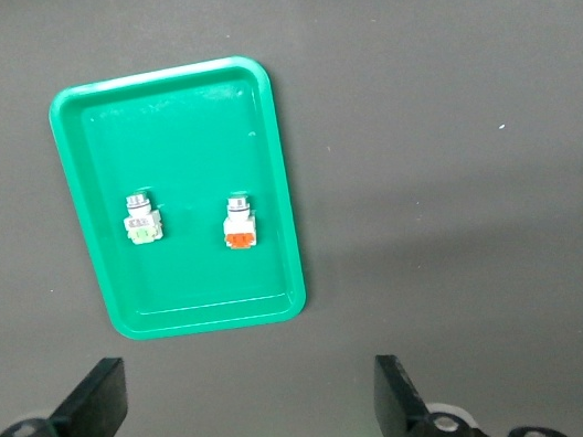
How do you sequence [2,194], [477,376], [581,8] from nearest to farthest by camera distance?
[581,8] → [2,194] → [477,376]

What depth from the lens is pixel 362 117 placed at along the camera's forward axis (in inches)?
20.42

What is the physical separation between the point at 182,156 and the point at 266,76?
0.145 metres

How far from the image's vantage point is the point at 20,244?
1.856 ft

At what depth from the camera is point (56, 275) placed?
578 mm

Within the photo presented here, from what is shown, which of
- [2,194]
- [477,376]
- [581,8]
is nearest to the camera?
[581,8]

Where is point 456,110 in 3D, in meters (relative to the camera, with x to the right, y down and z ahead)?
(0.196, -0.128, 0.515)

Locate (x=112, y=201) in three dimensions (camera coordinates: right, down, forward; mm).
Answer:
(-233, -22, 548)

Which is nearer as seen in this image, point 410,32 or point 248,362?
point 410,32

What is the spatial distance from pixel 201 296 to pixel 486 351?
40.5 cm

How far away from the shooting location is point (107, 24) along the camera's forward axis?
1.616 ft

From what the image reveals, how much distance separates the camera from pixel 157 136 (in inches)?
20.68

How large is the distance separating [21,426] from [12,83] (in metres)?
0.537

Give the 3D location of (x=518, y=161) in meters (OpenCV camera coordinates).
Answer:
(0.278, -0.070, 0.530)

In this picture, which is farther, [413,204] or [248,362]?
[248,362]

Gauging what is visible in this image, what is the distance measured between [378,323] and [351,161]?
22.8cm

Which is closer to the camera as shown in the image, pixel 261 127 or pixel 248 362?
pixel 261 127

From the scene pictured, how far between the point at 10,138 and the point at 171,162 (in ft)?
0.681

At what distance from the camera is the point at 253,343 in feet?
1.980

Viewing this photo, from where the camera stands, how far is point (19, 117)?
1.708ft

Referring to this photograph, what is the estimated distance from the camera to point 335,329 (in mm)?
595

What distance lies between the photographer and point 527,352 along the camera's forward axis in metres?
0.602

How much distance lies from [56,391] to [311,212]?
0.473 m
